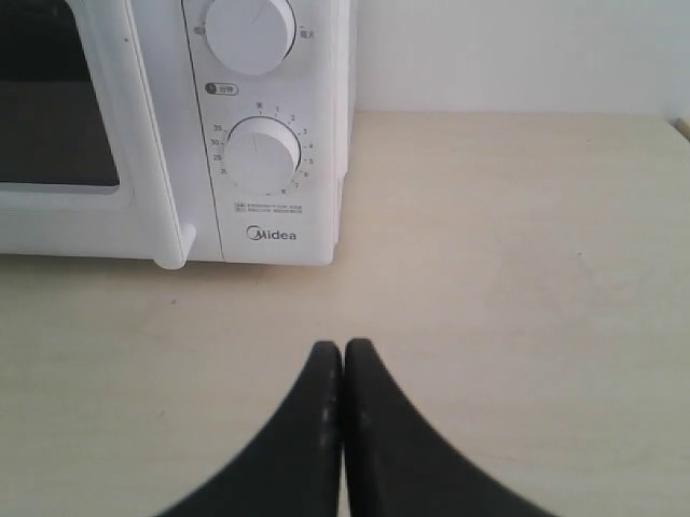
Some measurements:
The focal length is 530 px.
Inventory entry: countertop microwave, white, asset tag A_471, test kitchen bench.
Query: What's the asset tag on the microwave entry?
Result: Asset tag A_471
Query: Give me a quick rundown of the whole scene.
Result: A white Midea microwave with two round knobs sits at the upper left on a light wood-look surface. Two dark gripper fingers come in from the bottom of the frame, and the rest of the surface is mostly bare. There's a plain pale wall behind.
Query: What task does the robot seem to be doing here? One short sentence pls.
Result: The gripper is in front of a microwave, possibly about to operate it, but the exact task isn't clear.
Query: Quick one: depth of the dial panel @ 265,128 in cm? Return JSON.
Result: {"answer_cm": 32.0}
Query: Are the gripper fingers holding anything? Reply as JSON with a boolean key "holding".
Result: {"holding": false}
